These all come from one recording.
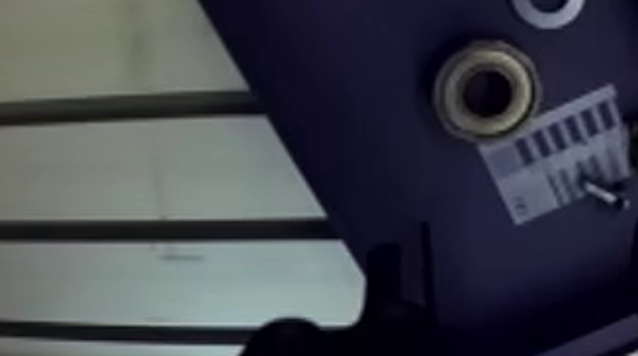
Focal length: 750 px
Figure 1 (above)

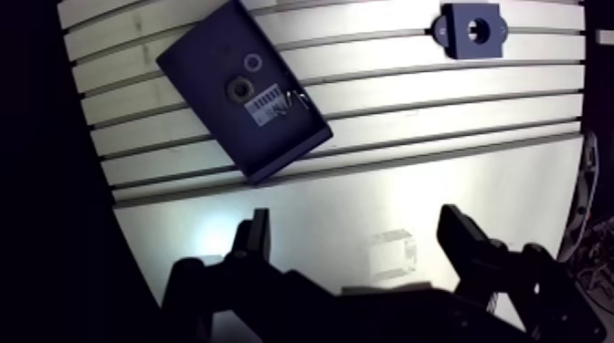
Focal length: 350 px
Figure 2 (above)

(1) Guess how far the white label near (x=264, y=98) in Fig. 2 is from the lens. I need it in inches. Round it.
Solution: 17 inches
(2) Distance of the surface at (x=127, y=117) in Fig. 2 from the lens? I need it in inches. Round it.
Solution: 18 inches
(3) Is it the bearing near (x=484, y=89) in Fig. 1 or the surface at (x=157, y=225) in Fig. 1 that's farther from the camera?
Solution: the surface at (x=157, y=225) in Fig. 1
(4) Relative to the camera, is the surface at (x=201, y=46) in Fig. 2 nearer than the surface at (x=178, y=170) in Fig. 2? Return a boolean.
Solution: true
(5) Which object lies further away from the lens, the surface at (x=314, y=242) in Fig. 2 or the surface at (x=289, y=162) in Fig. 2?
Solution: the surface at (x=314, y=242) in Fig. 2
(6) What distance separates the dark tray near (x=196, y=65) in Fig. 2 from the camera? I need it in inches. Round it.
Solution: 16 inches
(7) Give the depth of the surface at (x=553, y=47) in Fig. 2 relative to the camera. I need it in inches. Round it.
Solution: 16 inches
